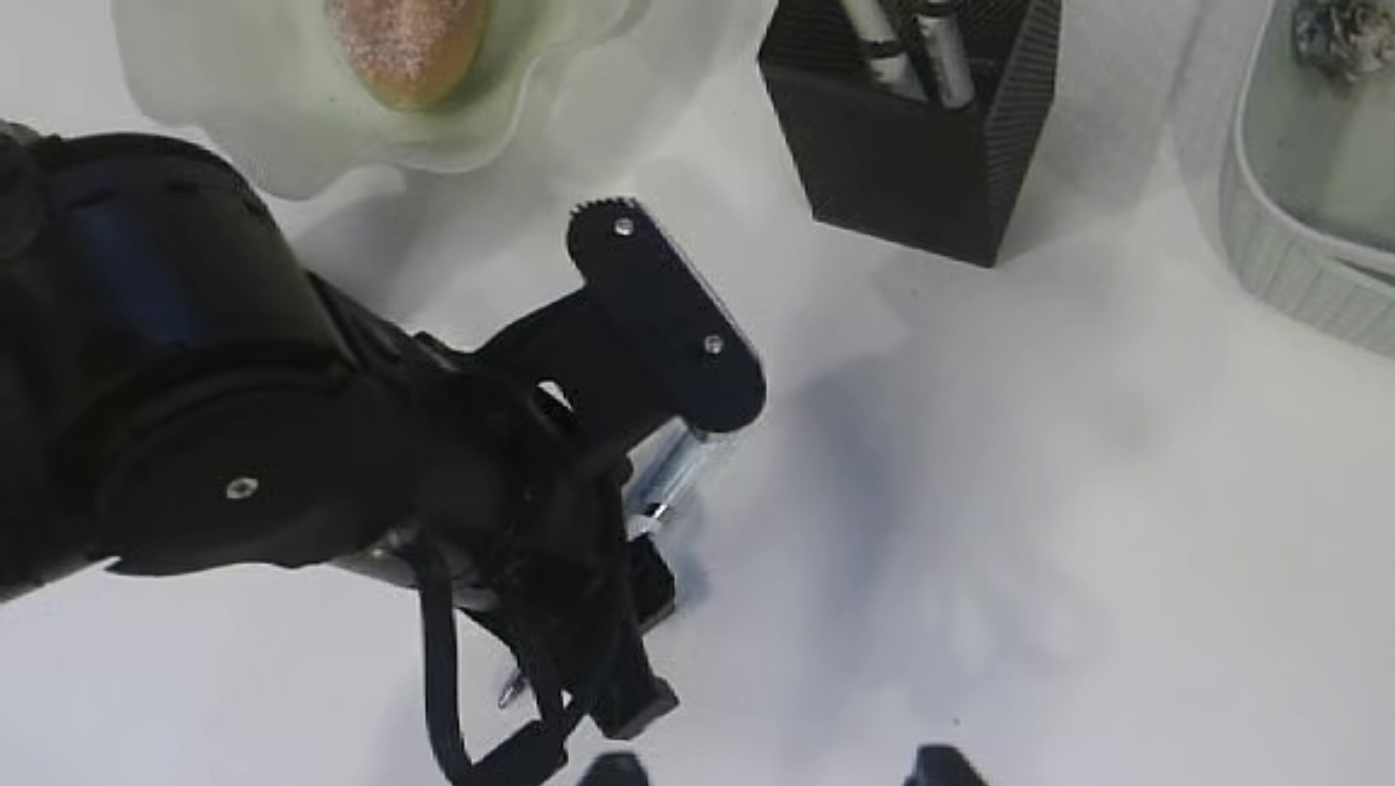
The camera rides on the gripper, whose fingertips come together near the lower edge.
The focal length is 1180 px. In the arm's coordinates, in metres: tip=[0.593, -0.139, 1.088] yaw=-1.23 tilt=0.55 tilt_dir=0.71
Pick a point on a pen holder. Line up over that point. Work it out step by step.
Pen holder: pixel (905, 170)
Spot straight below the gripper: (931, 673)
Offset right in the picture ≈ -0.003 m
Offset up in the picture ≈ 0.162 m
Picture right, in the arm's axes = (cos(yaw), sin(yaw)) = (cos(-1.23), sin(-1.23)) = (0.334, -0.942)
Picture up, in the arm's axes = (-sin(yaw), cos(yaw)) = (0.942, 0.334)
Move = offset right * picture right + offset up * picture up = -0.003 * (0.334, -0.942) + 0.162 * (0.942, 0.334) = (0.152, 0.057) m
Target = tip + move = (0.593, -0.139) + (0.152, 0.057) = (0.745, -0.082) m
Length of the move = sqrt(0.152^2 + 0.057^2) = 0.162 m
Lined up before the move (within 0.02 m)? 0.162 >= 0.02, so no
